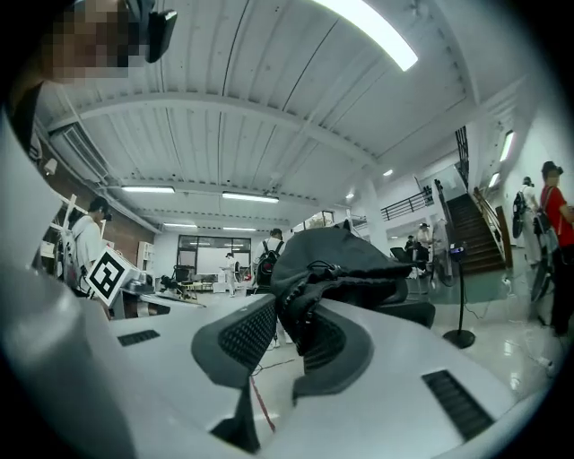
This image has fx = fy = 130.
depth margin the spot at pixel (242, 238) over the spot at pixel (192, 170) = 3.2 meters
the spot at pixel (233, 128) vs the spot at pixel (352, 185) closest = the spot at pixel (233, 128)
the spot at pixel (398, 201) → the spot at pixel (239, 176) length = 7.3 meters
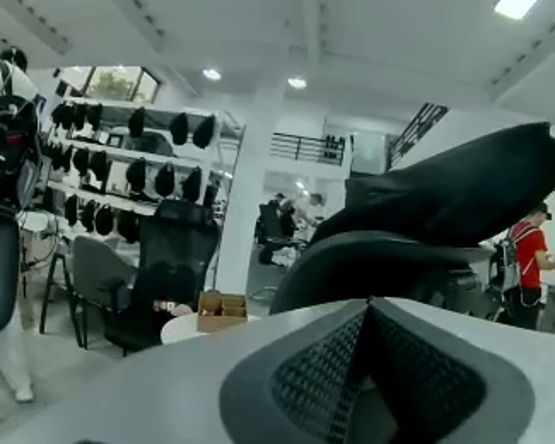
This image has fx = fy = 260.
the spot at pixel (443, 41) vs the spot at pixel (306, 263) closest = the spot at pixel (306, 263)
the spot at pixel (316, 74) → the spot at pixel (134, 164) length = 1.9 meters
